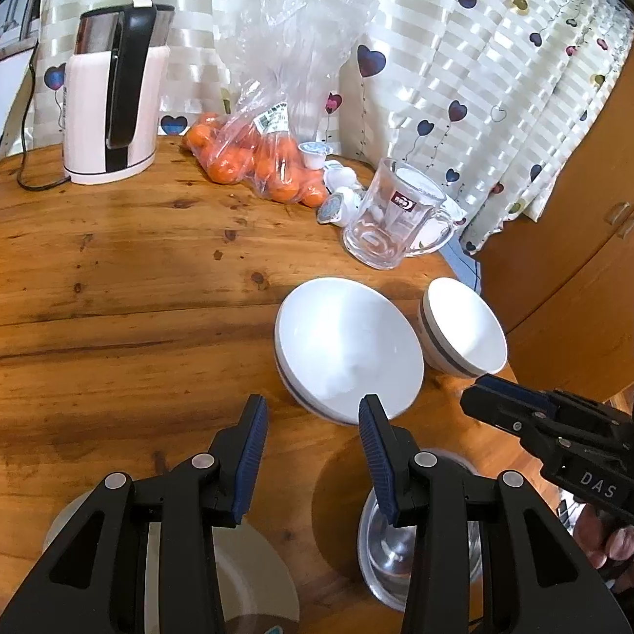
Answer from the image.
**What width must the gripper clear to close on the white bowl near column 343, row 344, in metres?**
0.109 metres

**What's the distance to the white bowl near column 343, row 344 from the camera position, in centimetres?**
21.6 centimetres

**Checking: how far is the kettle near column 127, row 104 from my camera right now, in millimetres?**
186 millimetres

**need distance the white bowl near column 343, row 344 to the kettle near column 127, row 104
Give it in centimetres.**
30.3 centimetres

